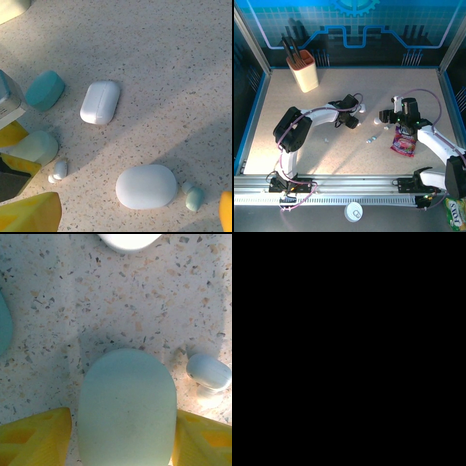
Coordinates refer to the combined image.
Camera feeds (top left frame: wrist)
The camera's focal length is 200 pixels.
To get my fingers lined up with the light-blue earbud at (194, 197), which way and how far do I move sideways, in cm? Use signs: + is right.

5.2

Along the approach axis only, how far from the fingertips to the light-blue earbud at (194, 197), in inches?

2.8

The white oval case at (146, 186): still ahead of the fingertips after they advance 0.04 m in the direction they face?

Yes

